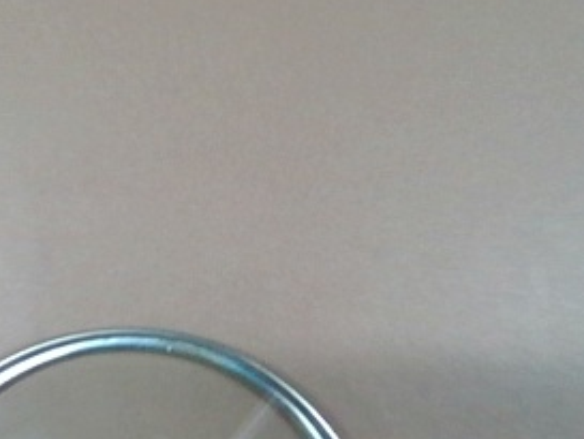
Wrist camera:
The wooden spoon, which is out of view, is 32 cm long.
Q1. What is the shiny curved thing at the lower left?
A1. It is a rounded metal rim, possibly the edge of a glass lid.

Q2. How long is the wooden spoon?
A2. The wooden spoon is 32 cm long.

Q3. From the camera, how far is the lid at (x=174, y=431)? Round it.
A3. 28 centimeters

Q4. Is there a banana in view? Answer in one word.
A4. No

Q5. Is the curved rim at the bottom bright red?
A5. No, the curved rim is a shiny silver color.

